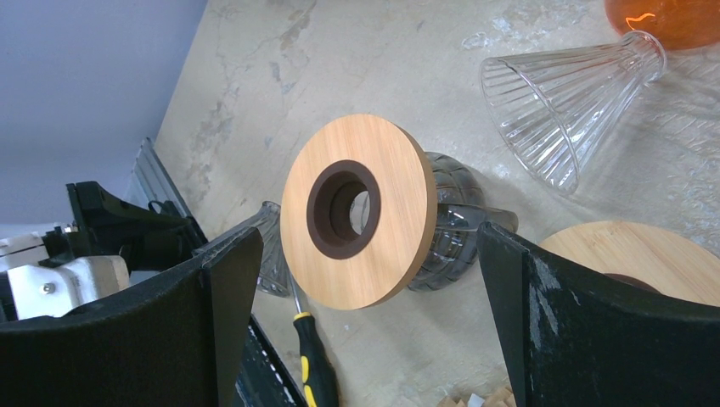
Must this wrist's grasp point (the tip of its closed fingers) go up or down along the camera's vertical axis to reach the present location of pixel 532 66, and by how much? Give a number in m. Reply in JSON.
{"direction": "up", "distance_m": 0.101}

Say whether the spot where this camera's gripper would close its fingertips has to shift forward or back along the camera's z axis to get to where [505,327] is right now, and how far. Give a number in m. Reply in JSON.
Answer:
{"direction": "back", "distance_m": 0.033}

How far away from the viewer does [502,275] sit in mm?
117

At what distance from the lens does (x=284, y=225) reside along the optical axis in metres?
0.260

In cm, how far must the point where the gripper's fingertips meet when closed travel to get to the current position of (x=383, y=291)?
5.4

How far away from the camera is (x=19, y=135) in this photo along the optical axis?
1.976ft

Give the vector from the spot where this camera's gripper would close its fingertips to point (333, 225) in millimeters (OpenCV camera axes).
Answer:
(-20, -15, 95)

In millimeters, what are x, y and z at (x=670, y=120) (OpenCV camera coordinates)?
(178, -52, 214)

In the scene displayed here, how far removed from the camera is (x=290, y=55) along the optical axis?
1.504 feet

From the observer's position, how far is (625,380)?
0.201 ft

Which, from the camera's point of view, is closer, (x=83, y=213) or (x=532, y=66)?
(x=532, y=66)

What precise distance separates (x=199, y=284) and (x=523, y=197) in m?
0.228

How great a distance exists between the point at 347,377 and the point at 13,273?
0.257m

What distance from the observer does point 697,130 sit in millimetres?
205

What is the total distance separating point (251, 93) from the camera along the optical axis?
50.6cm

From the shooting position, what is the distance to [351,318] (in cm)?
34.7

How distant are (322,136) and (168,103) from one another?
0.602m

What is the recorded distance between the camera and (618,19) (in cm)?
22.5

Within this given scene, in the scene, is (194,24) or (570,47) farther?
(194,24)

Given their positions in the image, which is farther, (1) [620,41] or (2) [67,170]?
(2) [67,170]

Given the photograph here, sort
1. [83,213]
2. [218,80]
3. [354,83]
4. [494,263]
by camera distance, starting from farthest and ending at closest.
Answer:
[218,80]
[354,83]
[83,213]
[494,263]

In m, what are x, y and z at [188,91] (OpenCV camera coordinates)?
(-0.310, -0.205, 0.636)

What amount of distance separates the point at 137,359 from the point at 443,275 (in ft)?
0.704

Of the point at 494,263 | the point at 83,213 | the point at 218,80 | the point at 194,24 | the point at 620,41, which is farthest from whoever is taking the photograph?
the point at 194,24

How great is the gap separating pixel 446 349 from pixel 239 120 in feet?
1.347

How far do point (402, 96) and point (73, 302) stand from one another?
0.283 meters

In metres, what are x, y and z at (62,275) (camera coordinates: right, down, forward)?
(-0.150, 0.033, 0.179)
